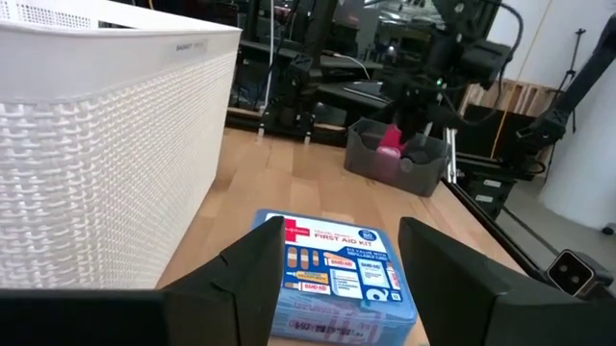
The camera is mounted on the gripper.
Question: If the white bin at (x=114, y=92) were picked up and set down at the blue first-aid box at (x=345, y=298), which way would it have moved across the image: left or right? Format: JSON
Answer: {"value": "right"}

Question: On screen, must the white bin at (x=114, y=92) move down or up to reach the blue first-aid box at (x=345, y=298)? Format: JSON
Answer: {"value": "down"}

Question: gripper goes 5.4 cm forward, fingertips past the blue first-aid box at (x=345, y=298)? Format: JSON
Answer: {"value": false}

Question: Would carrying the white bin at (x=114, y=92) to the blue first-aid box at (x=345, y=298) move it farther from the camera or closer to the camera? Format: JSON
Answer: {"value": "farther"}

